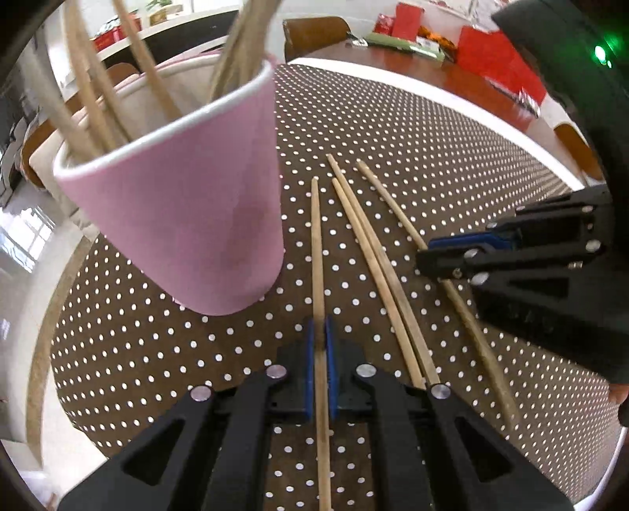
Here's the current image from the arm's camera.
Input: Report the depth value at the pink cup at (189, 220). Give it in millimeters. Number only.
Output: 60
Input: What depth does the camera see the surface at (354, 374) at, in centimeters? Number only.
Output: 7.6
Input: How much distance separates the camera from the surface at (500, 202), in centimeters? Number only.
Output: 19.0
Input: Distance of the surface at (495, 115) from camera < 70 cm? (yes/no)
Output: yes
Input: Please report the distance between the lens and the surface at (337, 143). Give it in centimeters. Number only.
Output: 20.0
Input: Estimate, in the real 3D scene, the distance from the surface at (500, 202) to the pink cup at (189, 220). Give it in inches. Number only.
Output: 10.4
